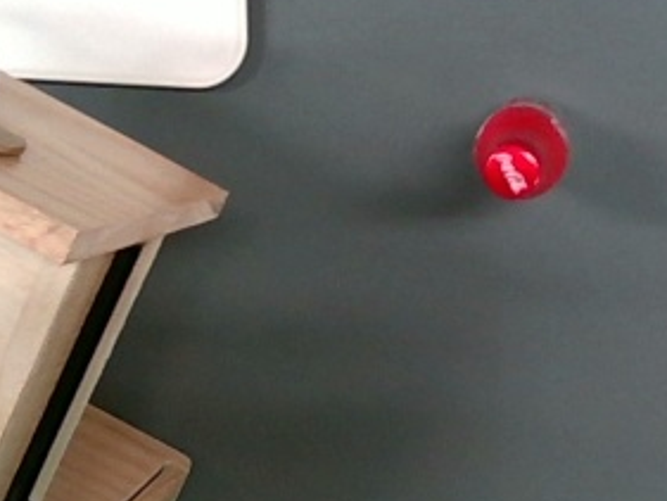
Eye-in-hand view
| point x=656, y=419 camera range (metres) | 0.631 |
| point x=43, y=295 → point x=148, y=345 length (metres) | 0.318 |
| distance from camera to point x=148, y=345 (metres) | 0.711 |
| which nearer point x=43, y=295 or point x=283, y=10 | point x=43, y=295 |
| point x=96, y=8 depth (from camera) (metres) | 0.659 |
